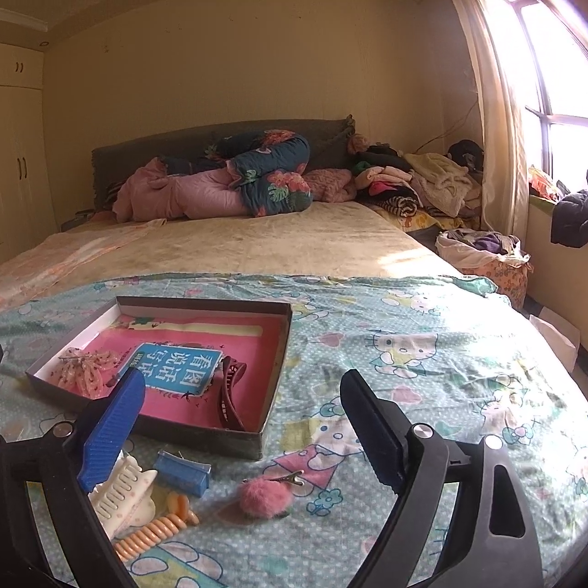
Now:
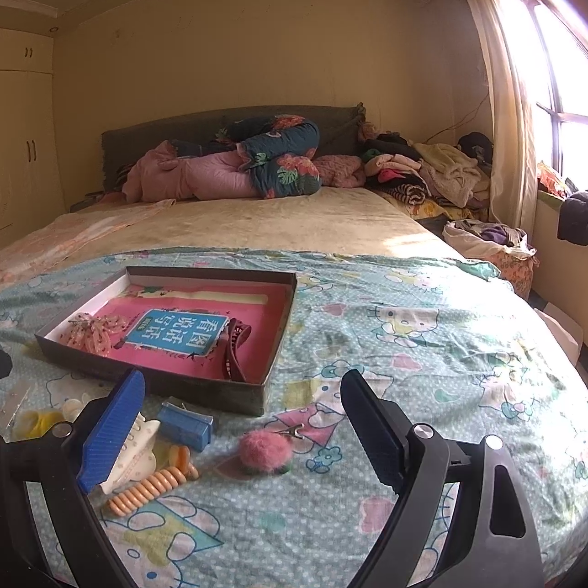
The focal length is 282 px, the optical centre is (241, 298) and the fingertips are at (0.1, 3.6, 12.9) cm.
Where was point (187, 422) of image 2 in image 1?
[184, 471]
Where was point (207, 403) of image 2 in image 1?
[203, 448]
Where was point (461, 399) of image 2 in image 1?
[462, 431]
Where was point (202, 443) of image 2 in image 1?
[201, 489]
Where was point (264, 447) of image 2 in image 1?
[263, 496]
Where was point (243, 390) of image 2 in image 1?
[241, 438]
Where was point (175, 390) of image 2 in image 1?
[171, 435]
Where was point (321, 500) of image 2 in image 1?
[323, 542]
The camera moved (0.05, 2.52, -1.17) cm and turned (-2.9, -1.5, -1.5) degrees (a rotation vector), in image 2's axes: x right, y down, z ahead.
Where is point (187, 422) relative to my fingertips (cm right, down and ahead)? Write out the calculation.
Same point in image 1: (184, 471)
Lens distortion: too large to triangulate
Depth ≈ 20.0 cm
Right of the camera ≈ -4.2 cm
Down from the camera ≈ 9.6 cm
Offset = (right, down, depth) - fingertips = (-4.2, 9.6, 20.0) - (0.1, 3.6, 12.9) = (-4.3, 6.0, 7.1) cm
Between the fingers? no
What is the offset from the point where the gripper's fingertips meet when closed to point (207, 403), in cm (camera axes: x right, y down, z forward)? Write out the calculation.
Same point in image 1: (203, 448)
Lens distortion: too large to triangulate
Depth ≈ 23.8 cm
Right of the camera ≈ -3.1 cm
Down from the camera ≈ 9.4 cm
Offset = (right, down, depth) - fingertips = (-3.1, 9.4, 23.8) - (0.1, 3.6, 12.9) = (-3.2, 5.8, 10.9) cm
Between the fingers? no
